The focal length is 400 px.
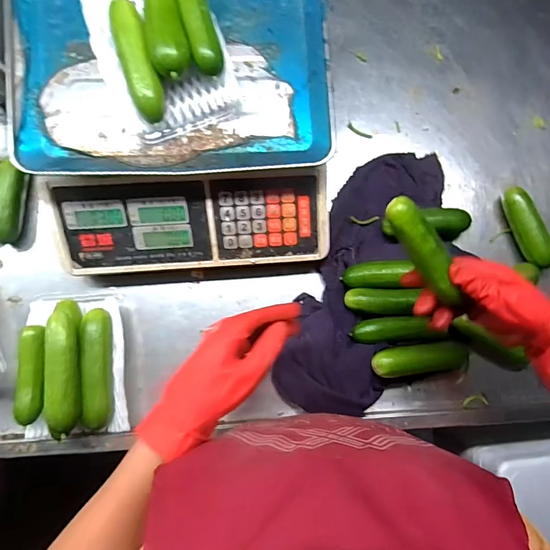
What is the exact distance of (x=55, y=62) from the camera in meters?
0.464

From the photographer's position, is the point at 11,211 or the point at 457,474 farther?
the point at 11,211

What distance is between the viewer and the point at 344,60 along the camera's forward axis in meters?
0.567

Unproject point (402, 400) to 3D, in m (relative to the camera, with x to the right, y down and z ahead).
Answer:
(0.168, 0.165, 0.503)

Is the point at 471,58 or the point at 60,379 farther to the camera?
the point at 471,58

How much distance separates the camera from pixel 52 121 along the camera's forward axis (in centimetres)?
45.6

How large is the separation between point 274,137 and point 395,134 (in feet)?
0.656

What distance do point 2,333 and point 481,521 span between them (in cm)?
55.9

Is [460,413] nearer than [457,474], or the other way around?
[457,474]

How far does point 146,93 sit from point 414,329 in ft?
1.276

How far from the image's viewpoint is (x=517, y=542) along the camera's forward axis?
214 mm

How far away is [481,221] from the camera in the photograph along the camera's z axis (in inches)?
21.23

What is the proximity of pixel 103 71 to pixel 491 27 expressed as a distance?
0.531 meters

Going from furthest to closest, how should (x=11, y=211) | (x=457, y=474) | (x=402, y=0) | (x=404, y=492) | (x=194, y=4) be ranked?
(x=402, y=0)
(x=11, y=211)
(x=194, y=4)
(x=457, y=474)
(x=404, y=492)

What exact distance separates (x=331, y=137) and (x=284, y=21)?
148mm

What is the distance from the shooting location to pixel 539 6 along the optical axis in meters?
0.593

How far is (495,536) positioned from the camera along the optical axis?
214 mm

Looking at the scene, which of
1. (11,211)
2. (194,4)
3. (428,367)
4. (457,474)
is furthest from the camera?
(11,211)

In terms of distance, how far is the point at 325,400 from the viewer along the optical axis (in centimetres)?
46.0

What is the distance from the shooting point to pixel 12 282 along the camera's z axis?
0.544m

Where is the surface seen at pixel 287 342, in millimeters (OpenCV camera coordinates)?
(18, 87, 508)

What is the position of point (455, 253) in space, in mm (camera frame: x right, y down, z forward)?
(244, -29, 524)

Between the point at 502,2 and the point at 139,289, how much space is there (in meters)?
0.660
